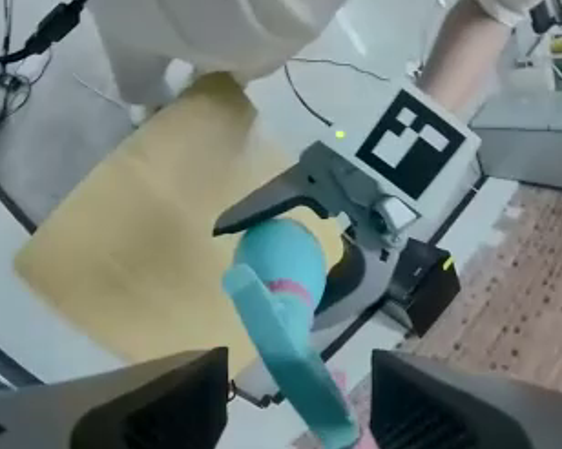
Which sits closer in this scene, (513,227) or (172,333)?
(172,333)

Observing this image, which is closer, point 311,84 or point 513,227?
point 311,84

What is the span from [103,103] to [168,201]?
2.913 ft

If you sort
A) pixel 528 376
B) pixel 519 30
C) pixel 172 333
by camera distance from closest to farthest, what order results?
pixel 172 333, pixel 528 376, pixel 519 30

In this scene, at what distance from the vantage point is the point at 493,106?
193.5 cm

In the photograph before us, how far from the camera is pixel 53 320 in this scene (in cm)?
89.5

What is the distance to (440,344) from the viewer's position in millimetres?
1470

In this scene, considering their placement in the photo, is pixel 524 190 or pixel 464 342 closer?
pixel 464 342

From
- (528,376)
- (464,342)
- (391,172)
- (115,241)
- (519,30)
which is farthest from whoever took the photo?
(519,30)

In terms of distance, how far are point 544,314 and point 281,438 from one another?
1.796 metres

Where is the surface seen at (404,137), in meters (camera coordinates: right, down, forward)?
(0.074, -0.052, 0.153)

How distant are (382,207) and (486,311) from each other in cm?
183.2

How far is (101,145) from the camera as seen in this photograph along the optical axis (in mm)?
1088

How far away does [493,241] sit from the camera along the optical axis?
173.6 centimetres

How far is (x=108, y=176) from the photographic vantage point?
48.9 cm

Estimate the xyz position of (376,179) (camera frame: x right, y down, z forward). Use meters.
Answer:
(0.061, -0.029, 0.168)

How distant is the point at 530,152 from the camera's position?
1.646 m

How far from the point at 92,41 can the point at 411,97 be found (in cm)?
142.9

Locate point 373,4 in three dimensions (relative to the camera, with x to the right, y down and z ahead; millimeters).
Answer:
(579, -1429, 1444)

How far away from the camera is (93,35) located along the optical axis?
0.957 m

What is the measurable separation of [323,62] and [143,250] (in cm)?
141.0

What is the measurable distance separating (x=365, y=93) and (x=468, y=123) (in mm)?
1177

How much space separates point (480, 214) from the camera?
1.978 meters
